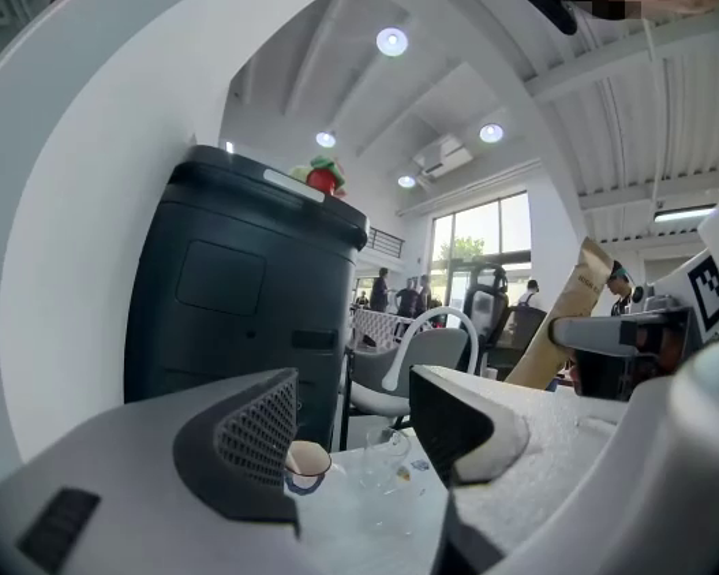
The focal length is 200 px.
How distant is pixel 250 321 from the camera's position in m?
0.38

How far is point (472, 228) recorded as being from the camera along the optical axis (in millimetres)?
5419

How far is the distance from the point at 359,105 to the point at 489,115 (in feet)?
9.99

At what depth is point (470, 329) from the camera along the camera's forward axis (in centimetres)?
43.8

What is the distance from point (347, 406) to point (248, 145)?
6.19m

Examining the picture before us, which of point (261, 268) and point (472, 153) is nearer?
point (261, 268)

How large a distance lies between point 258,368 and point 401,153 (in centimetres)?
630.9

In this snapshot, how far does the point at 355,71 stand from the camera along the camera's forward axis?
9.646 feet

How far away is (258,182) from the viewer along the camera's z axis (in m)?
0.33

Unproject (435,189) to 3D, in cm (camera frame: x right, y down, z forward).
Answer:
(235.9, -297.3, 563.1)

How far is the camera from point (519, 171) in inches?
143.58

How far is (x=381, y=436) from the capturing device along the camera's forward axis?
34.4 cm

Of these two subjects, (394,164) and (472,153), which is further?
(394,164)

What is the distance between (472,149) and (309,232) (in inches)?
234.64

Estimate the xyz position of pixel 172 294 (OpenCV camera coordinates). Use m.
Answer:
(-0.342, 0.022, 0.303)

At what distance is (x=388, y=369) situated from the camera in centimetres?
69.4
